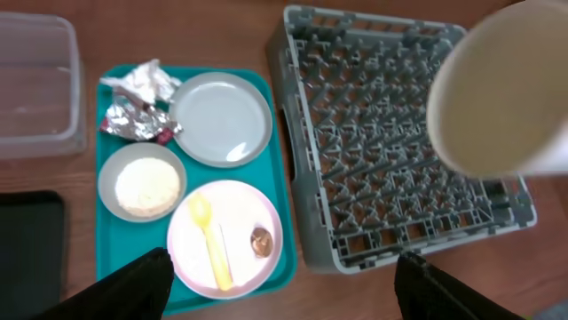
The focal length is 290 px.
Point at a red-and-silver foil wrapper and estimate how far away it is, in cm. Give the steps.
Location: (135, 121)
Edges: (107, 110), (172, 136)
Apparent size = sqrt((172 - 107)^2 + (136 - 110)^2) = 70 px
True size ≈ 11.6 cm
Depth = focal length * true size / apparent size = 290 * 11.6 / 70 = 48.1 cm
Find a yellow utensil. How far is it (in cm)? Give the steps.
Location: (200, 207)
Edges: (195, 194), (225, 289)
Apparent size = sqrt((225 - 195)^2 + (289 - 194)^2) = 100 px
True size ≈ 15.9 cm
Depth = focal length * true size / apparent size = 290 * 15.9 / 100 = 46.1 cm
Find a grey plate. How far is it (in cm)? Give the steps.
Location: (219, 109)
Edges: (212, 72), (230, 167)
Apparent size = sqrt((230 - 212)^2 + (167 - 72)^2) = 97 px
True size ≈ 18.7 cm
Depth = focal length * true size / apparent size = 290 * 18.7 / 97 = 55.9 cm
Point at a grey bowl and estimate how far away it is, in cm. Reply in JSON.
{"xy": [138, 150], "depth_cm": 45.2}
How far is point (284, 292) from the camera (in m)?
0.49
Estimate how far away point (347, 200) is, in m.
0.49
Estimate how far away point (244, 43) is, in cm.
61.6
